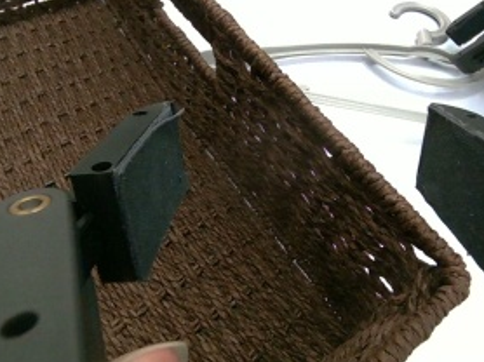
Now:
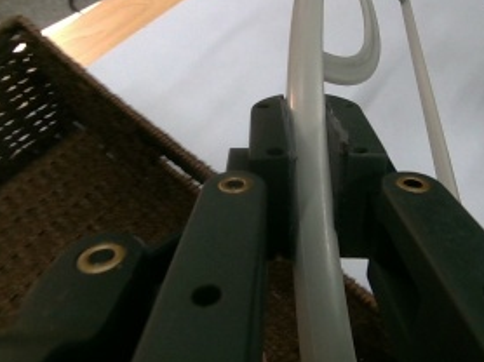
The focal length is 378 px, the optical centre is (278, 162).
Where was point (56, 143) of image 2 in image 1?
[72, 6]
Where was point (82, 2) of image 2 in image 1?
out of view
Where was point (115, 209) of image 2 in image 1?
[105, 75]
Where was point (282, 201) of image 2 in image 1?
moved
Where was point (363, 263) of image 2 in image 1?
hidden
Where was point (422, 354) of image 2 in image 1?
on the gripper
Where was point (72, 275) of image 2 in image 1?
on the gripper
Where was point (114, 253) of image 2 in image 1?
on the gripper
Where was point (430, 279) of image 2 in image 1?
on the gripper
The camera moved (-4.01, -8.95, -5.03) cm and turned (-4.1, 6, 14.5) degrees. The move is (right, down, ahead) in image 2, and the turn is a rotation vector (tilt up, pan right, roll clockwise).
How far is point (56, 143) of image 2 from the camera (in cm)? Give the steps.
Same point in image 1: (72, 6)
Lens distortion: small
Corrected for the turn = (72, 6) rotated by (4.1, -6, -14.5) degrees = (-30, 29)
Disparity in y = 29 - 143 = -114 px
Pixels from centre = 29 - 162 = -133 px
Depth = (focal length × move down - pixels from centre × move ahead) / disparity = (378 × (-8.95) - (-133) × (-5.03)) / (-114) = (-3383.1 - 668.99) / (-114) = -4052.09 / (-114) = 35.5 cm
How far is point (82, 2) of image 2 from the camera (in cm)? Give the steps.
Same point in image 1: out of view, so can't triangulate
Depth ≈ 143.4 cm
